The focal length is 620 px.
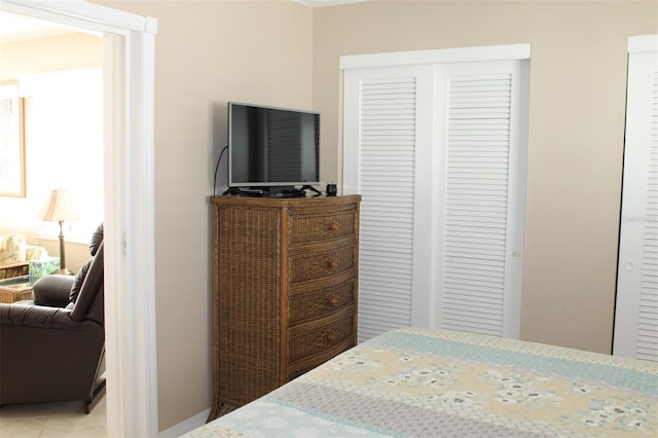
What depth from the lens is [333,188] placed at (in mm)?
3543

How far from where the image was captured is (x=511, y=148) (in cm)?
364

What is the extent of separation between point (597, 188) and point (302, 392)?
7.50 ft

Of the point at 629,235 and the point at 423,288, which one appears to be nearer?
the point at 629,235

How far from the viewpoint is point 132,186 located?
289cm

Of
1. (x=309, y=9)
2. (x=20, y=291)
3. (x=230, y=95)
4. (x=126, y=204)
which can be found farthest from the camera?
(x=20, y=291)

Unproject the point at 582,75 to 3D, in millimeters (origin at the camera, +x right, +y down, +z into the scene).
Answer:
(1368, -774, 3355)

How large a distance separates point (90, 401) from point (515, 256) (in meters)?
2.59

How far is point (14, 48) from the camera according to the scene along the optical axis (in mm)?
5602

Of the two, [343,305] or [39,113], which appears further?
[39,113]

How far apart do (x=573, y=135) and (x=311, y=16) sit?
185 cm

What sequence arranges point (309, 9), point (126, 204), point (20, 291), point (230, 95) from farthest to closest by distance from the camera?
point (20, 291), point (309, 9), point (230, 95), point (126, 204)

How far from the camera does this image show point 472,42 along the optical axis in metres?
3.64

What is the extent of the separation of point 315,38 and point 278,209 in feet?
5.23

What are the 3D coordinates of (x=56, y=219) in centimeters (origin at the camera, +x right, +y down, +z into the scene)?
(-222, 0, 506)

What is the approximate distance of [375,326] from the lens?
4.11 metres

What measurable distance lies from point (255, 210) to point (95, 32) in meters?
1.09

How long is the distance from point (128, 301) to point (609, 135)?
8.54 ft

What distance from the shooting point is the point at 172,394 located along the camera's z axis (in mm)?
3162

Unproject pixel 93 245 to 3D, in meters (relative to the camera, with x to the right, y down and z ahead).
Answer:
(-1.42, 0.16, 3.73)

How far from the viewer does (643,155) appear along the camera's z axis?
3242 millimetres

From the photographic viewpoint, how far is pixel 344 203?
3.45 metres
